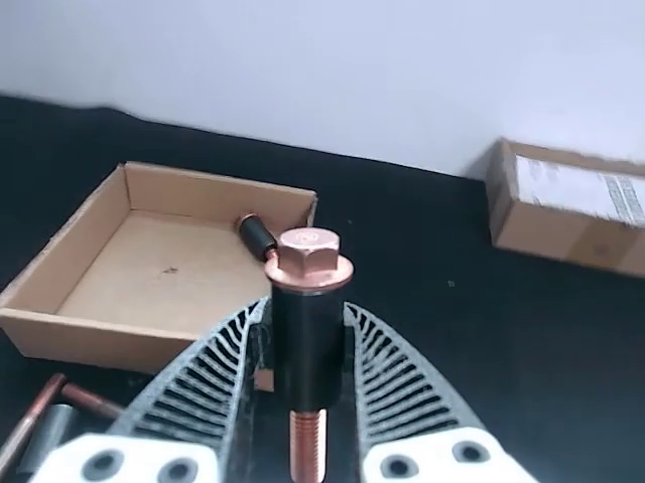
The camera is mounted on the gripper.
From the lens, the spot at 203,359 is about 4.0 in away.
From the look of it, the spot at 630,432 is 11.0 in from the camera.
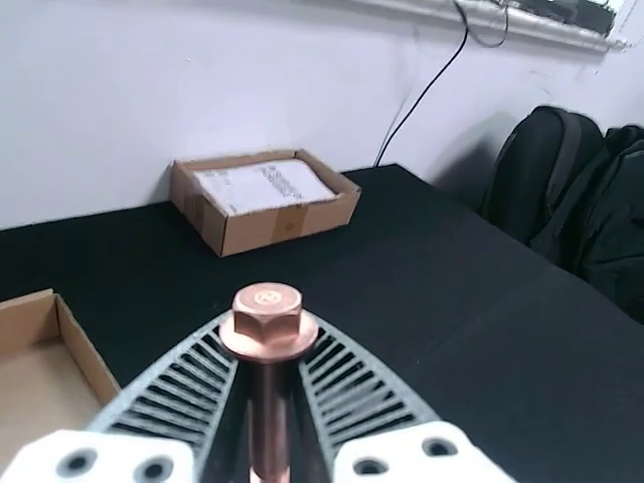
From the lens, the spot at 599,257 is about 39.1 in away.
From the look of it, the spot at 424,335 is 20.0 in from the camera.
